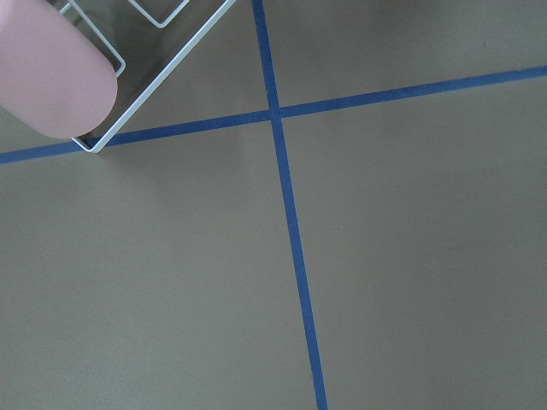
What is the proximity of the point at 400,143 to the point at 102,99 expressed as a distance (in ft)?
0.862

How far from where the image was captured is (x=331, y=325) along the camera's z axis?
388mm

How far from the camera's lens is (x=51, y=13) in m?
0.248

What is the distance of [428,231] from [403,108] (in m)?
0.121

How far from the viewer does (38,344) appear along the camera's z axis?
0.384m

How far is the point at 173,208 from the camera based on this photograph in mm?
380

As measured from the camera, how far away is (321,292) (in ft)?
1.267

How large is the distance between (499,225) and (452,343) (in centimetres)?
12.4

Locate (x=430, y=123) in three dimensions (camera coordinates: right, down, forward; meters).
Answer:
(0.149, -0.080, 0.379)

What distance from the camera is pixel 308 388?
0.390 meters

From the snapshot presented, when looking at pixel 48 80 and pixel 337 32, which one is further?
pixel 337 32

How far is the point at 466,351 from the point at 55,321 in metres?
0.402

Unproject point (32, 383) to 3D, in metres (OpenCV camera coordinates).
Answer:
(-0.236, 0.173, 0.386)

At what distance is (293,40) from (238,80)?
0.064 meters

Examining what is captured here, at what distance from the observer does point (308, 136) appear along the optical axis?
37.8 centimetres

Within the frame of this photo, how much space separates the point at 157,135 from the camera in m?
0.376

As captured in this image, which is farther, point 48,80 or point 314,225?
point 314,225

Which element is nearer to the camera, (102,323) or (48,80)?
(48,80)

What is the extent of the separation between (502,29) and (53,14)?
0.380m

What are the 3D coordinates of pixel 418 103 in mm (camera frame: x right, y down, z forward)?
(137, -99, 378)

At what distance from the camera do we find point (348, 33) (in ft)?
1.225
